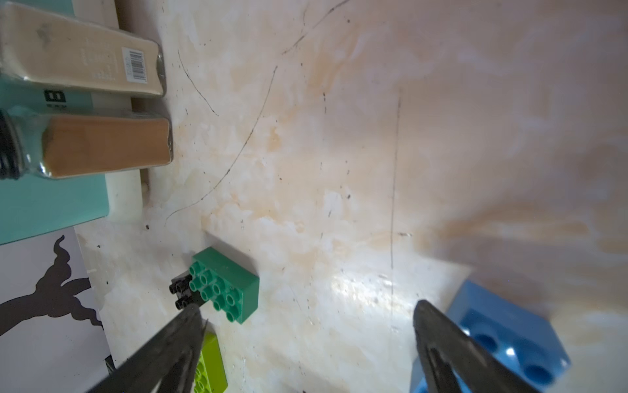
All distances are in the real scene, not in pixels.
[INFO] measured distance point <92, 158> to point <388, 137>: 21 cm
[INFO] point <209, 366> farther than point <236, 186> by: 6 cm
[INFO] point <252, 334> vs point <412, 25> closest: point <412, 25>
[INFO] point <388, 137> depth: 11 cm
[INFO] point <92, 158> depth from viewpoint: 16 cm
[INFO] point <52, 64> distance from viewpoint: 14 cm
